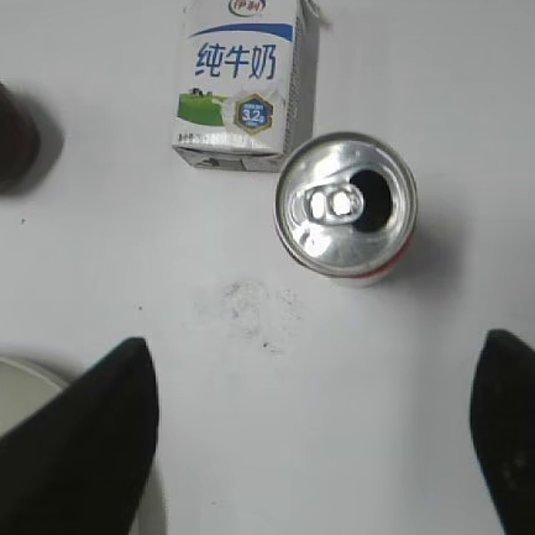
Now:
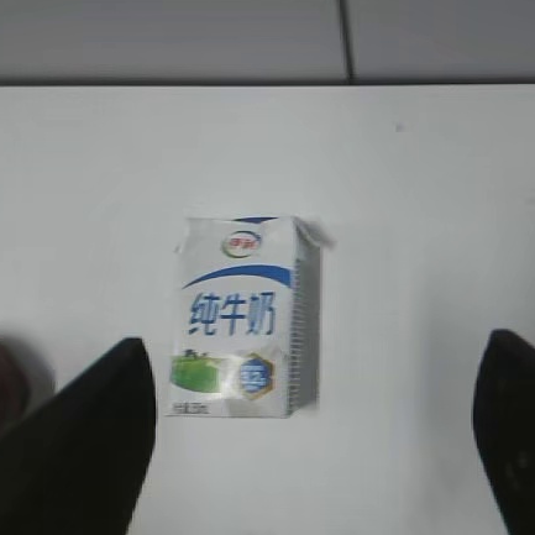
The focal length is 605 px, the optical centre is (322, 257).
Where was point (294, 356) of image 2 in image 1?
[291, 105]
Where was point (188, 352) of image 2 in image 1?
[194, 91]
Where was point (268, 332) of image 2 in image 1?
[269, 77]
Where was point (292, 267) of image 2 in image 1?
[293, 23]
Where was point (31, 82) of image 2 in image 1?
out of view
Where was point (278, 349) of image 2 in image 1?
[277, 92]
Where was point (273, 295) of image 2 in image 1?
[275, 47]
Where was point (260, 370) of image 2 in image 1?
[260, 109]
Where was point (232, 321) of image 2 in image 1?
[236, 66]
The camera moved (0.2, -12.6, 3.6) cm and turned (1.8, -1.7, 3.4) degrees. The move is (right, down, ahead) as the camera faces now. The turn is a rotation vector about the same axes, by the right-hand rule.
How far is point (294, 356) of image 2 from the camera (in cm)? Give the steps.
Match in image 1: (291, 105)
Lens distortion: small
Corrected for the turn = (291, 105) rotated by (-1.8, 1.7, -3.4) degrees = (301, 127)
Disparity in y = 127 − 356 = -229 px
Pixels from centre = 127 − 257 = -130 px
Depth = (focal length × move down − pixels from centre × move ahead) ÷ disparity = (605 × (-12.6) − (-130) × 3.6) ÷ (-229) = (-7623 − (-468)) ÷ (-229) = -7155 ÷ (-229) = 31.2 cm
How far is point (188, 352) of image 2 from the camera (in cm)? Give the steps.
Match in image 1: (194, 91)
Lens distortion: small
Corrected for the turn = (194, 91) rotated by (-1.8, 1.7, -3.4) degrees = (205, 119)
Disparity in y = 119 − 352 = -233 px
Pixels from centre = 119 − 257 = -138 px
Depth = (focal length × move down − pixels from centre × move ahead) ÷ disparity = (605 × (-12.6) − (-138) × 3.6) ÷ (-233) = (-7623 − (-496.8)) ÷ (-233) = -7126.2 ÷ (-233) = 30.6 cm
